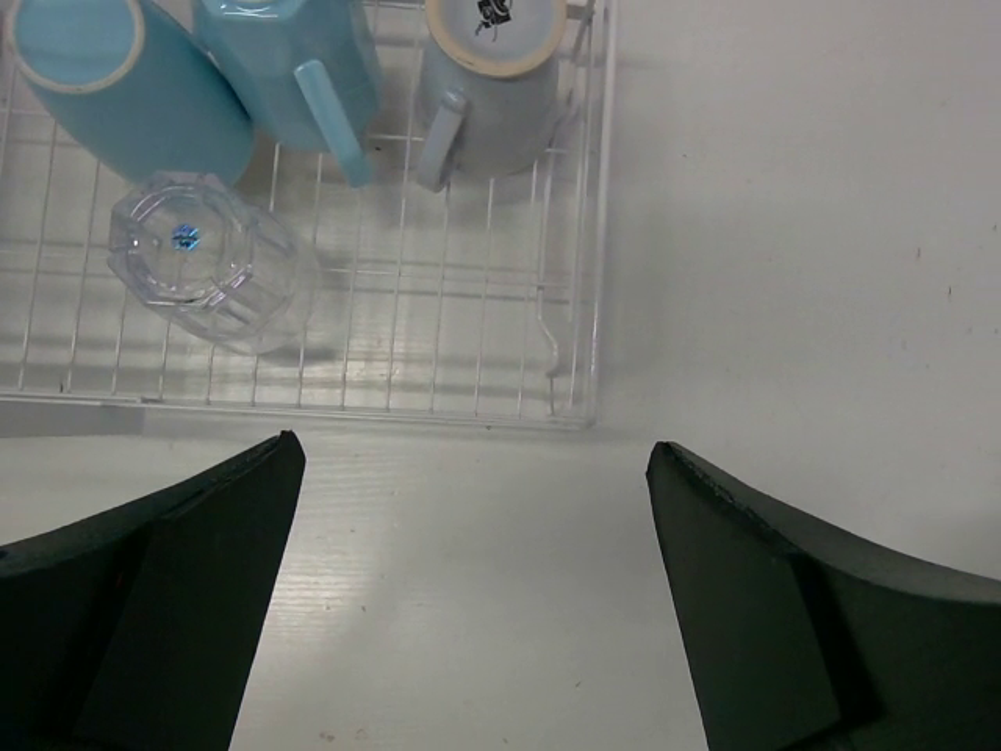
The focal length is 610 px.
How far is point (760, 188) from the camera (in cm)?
43.0
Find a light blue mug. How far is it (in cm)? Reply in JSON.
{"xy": [113, 66], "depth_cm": 26.1}
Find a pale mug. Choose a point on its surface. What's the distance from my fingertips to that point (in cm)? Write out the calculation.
Where the fingertips would meet: at (473, 452), depth ≈ 14.9 cm
Pale mug: at (488, 94), depth ≈ 29.9 cm
Forward = object depth − fingertip depth = 29.9 − 14.9 = 15.0 cm
Right of the fingertips ≈ 0.1 cm
Down from the fingertips ≈ -15.7 cm
Total distance = √(forward² + right² + down²) = √(15.0² + 0.1² + (-15.7)²) = 21.7 cm
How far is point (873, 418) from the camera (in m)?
0.425
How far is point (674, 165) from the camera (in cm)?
42.8
